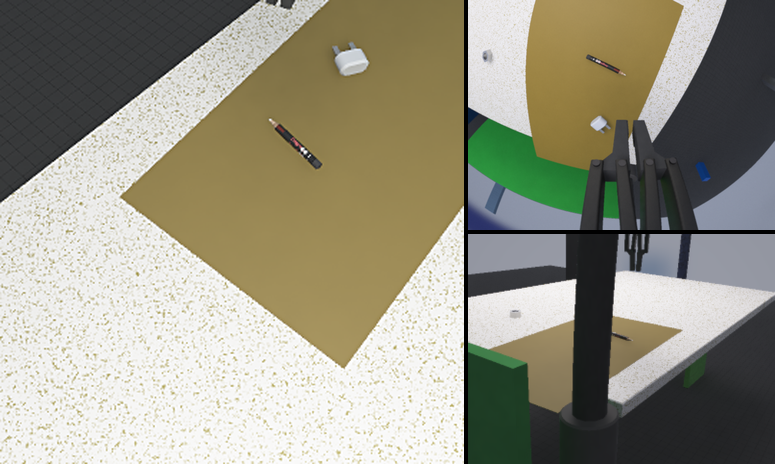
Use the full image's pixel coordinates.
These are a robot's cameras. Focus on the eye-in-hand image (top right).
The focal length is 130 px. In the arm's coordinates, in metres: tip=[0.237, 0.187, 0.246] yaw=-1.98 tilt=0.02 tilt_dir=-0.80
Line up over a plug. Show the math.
Plug: at (599, 124)
Spot straight below the gripper: (623, 73)
Gap right in the picture ~ -0.054 m
Gap up in the picture ~ -0.118 m
Picture right, in the arm's axes = (cos(yaw), sin(yaw)) = (cos(-1.98), sin(-1.98)) = (-0.398, -0.917)
Picture up, in the arm's axes = (-sin(yaw), cos(yaw)) = (0.917, -0.398)
Move = gap right * picture right + gap up * picture up = -0.054 * (-0.398, -0.917) + (-0.118) * (0.917, -0.398) = (-0.087, 0.096) m
Goal = tip + move = (0.237, 0.187) + (-0.087, 0.096) = (0.150, 0.283) m
Distance to move = sqrt((-0.087)**2 + 0.096**2) = 0.130 m
Lined up before the move (within 0.02 m)? 0.130 >= 0.02, so no
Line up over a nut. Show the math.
Nut: at (488, 54)
Spot straight below the gripper: (623, 73)
Gap right in the picture ~ -0.359 m
Gap up in the picture ~ 0.097 m
Picture right, in the arm's axes = (cos(yaw), sin(yaw)) = (cos(-1.98), sin(-1.98)) = (-0.398, -0.917)
Picture up, in the arm's axes = (-sin(yaw), cos(yaw)) = (0.917, -0.398)
Move = gap right * picture right + gap up * picture up = -0.359 * (-0.398, -0.917) + 0.097 * (0.917, -0.398) = (0.232, 0.291) m
Goal = tip + move = (0.237, 0.187) + (0.232, 0.291) = (0.469, 0.478) m
Distance to move = sqrt(0.232**2 + 0.291**2) = 0.372 m
Lined up before the move (within 0.02 m)? 0.372 >= 0.02, so no
